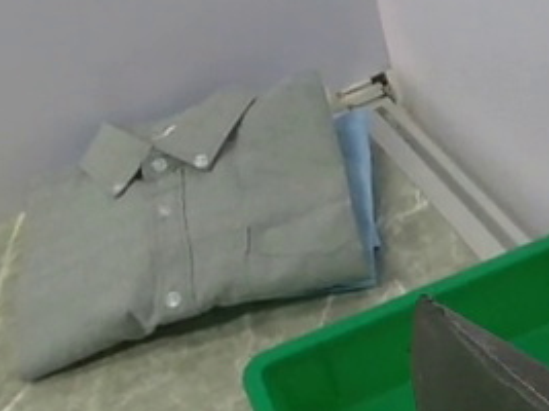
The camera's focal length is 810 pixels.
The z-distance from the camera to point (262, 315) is 58 centimetres.
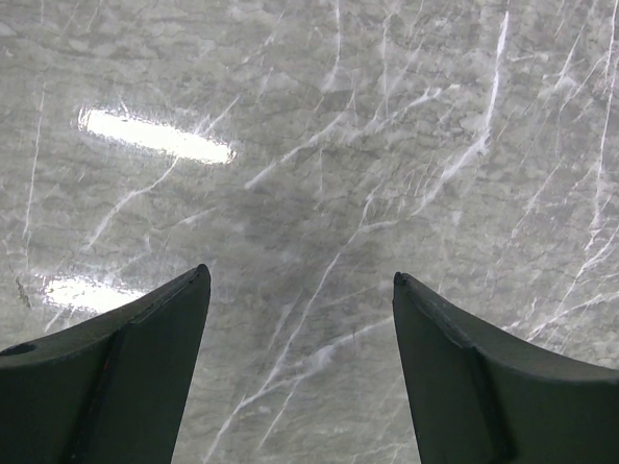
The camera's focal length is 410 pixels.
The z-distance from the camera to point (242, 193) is 27 centimetres.
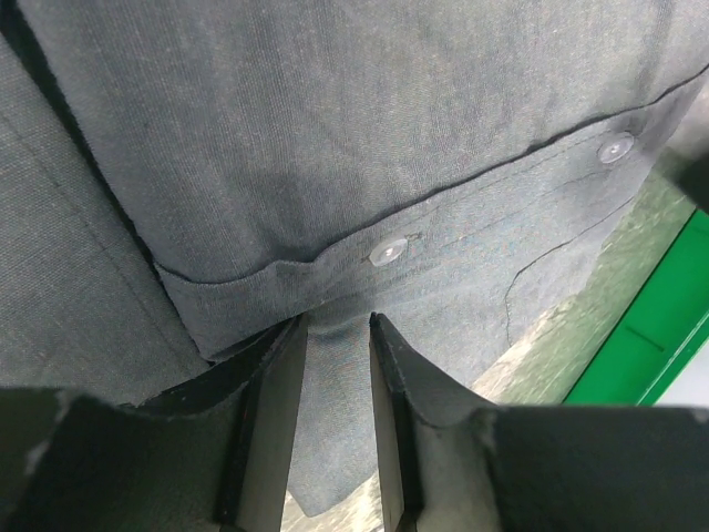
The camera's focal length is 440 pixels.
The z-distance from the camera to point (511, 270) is 23 centimetres.
